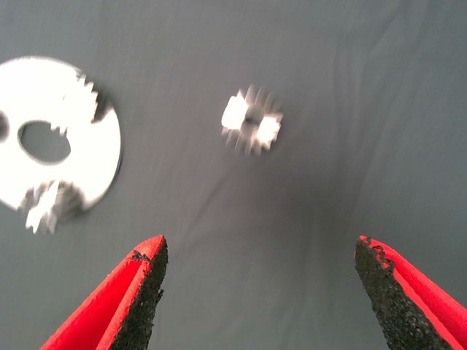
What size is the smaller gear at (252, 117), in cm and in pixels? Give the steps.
Real size ≈ 5.8 cm
Edge pixels: (240, 147), (265, 91)
Apparent size = sqrt((265 - 240)^2 + (147 - 91)^2) = 61 px
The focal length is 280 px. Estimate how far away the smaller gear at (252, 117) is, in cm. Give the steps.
Depth = focal length * real size / apparent size = 280 * 5.8 / 61 = 26.6 cm
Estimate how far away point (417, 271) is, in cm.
7.5
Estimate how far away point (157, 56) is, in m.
0.256
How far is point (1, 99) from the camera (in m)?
0.250
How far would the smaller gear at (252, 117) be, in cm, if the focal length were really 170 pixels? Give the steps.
Depth = focal length * real size / apparent size = 170 * 5.8 / 61 = 16.2 cm
